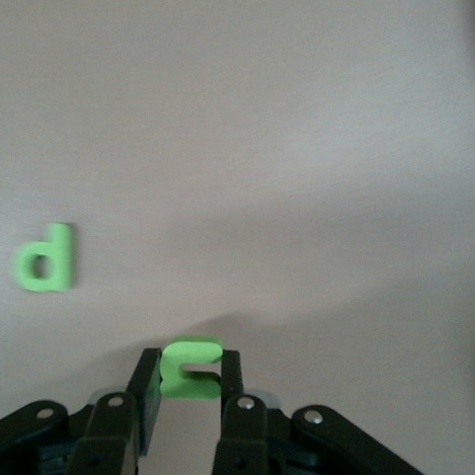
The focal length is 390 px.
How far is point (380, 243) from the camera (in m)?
0.196
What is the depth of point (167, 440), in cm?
19.0
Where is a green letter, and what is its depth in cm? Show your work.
Pixel: (55, 251)
Opposite edges: (15, 257), (71, 257)
Size in the image = 71 - 15 = 56 px
Physical size ≈ 2.6 cm
Depth = focal length × physical size / size in the image = 390 × 2.6 / 56 = 18.1 cm
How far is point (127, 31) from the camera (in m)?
0.187
